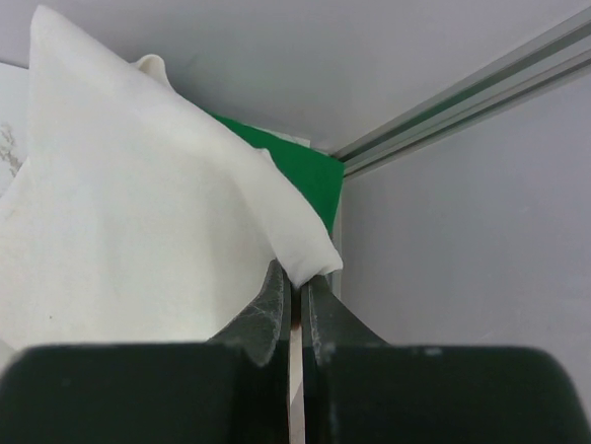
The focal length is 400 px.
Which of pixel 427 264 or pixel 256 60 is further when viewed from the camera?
pixel 427 264

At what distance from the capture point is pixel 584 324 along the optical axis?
0.251 metres

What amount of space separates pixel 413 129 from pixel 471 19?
0.441 ft

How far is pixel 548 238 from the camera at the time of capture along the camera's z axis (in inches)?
10.91

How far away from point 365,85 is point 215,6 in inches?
5.72

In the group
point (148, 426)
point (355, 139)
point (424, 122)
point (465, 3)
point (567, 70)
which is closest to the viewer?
point (148, 426)

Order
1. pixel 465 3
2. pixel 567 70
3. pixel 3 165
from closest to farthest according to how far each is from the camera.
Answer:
pixel 465 3, pixel 567 70, pixel 3 165

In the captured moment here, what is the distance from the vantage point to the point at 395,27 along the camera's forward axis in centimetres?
27.2

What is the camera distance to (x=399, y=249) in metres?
0.408

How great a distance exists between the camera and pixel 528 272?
287mm

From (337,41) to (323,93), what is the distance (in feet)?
0.249

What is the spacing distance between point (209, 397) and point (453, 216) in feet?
1.164

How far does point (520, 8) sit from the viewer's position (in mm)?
248

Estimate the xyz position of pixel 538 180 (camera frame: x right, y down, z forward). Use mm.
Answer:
(181, -31, 289)

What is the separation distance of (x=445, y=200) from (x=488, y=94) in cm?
9.7

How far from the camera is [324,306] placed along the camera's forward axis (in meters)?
0.101

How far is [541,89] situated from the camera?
293 millimetres

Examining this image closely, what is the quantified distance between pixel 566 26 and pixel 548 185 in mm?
107

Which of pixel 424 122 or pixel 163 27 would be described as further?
pixel 424 122

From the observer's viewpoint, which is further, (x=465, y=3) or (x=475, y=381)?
(x=465, y=3)

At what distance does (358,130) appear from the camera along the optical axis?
433 millimetres

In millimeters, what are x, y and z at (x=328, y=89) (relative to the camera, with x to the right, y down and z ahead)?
(30, -119, 355)

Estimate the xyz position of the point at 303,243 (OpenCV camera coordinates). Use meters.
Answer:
(0.003, 0.008, 0.139)
